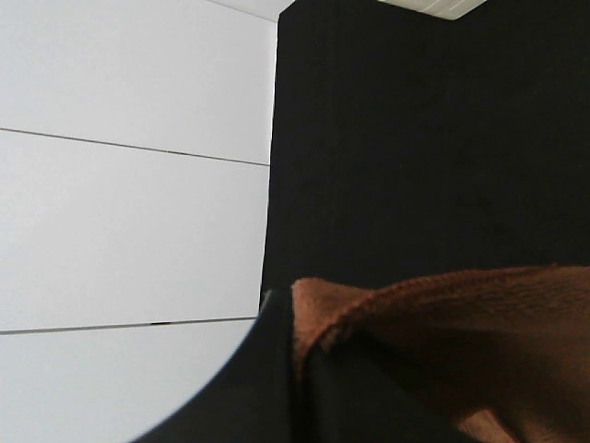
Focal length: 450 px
What's the z-distance of the spot at pixel (495, 136) from the camera, in cm? Just the number.
63.4
From the camera, how far is the spot at pixel (369, 116), in cm? Just the number.
86.9
How far does the camera sit from the spot at pixel (331, 57), in cm? Just the number.
100.2
Estimate depth: the spot at pixel (230, 385). In cm, please. Just the number.
7.4
What's the depth of the spot at pixel (416, 78) in this frame, in cm? Just the number.
77.1
